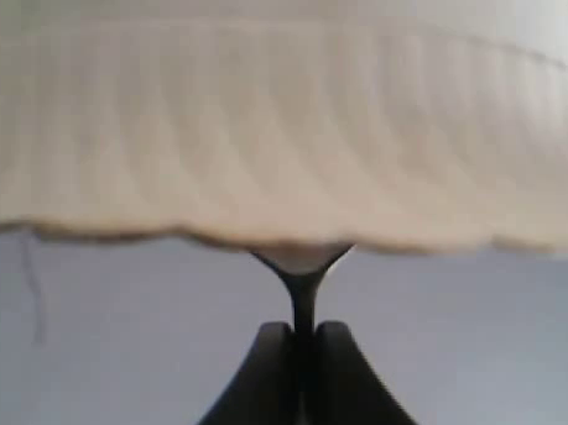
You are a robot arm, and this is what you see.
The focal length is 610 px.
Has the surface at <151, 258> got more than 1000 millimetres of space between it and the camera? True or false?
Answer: False.
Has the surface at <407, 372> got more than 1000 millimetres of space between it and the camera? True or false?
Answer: False.
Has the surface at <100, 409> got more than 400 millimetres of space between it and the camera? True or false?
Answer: True.
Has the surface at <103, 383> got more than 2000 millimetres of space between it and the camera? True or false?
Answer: False.
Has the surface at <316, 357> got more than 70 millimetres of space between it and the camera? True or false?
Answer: True.
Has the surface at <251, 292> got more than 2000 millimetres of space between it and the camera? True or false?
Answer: False.
